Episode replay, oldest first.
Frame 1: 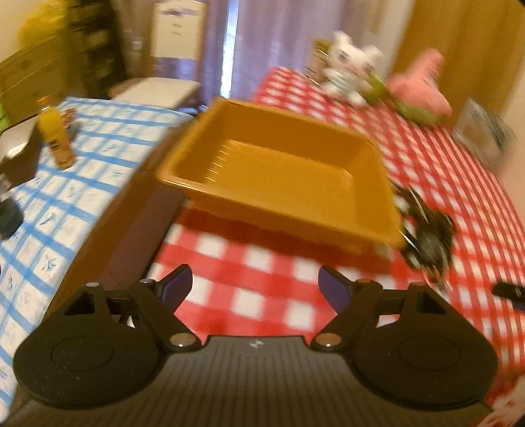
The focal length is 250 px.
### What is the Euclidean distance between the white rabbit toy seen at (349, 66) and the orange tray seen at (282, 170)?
about 39.0 cm

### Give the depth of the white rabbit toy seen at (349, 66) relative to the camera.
about 52.4 cm

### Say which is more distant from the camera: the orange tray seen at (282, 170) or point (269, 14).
point (269, 14)

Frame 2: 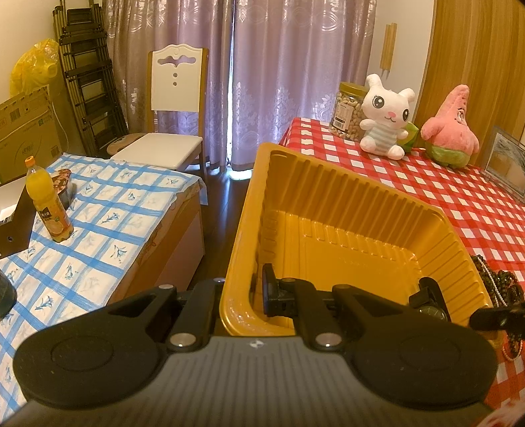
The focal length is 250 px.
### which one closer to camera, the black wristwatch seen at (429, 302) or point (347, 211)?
the black wristwatch seen at (429, 302)

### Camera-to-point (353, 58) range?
about 120.5 cm

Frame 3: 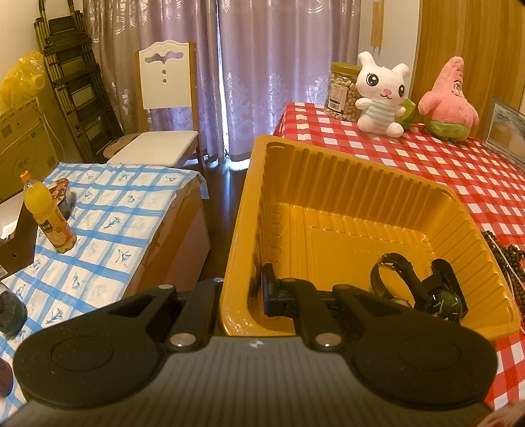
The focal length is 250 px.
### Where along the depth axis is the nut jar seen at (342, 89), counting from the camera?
about 51.5 cm

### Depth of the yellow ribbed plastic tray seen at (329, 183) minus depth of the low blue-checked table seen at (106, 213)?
about -45.0 cm

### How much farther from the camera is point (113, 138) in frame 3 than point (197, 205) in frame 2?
74.3 cm

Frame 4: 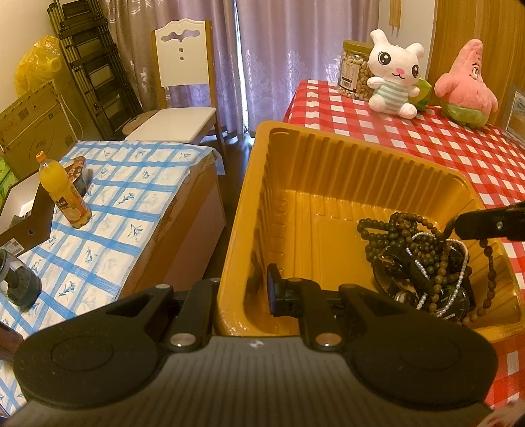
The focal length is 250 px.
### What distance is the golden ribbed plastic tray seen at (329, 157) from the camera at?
about 23.0 cm

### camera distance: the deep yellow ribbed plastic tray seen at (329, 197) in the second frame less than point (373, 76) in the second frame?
yes

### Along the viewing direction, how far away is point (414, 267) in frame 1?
about 30.1 cm

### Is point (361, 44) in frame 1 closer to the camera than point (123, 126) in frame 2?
yes

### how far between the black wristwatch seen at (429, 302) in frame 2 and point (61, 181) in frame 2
about 104.4 cm

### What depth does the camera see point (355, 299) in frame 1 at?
about 8.1 cm

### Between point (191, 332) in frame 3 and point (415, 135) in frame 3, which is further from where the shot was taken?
point (415, 135) in frame 3

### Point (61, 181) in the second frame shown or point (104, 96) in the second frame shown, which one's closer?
point (61, 181) in the second frame shown

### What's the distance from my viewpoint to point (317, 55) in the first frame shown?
about 58.0 cm

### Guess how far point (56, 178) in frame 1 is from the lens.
about 63.7 cm

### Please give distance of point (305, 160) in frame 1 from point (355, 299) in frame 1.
about 34.5 cm

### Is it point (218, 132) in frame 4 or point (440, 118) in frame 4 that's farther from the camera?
point (218, 132) in frame 4

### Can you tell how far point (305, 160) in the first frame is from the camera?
about 40.3 cm

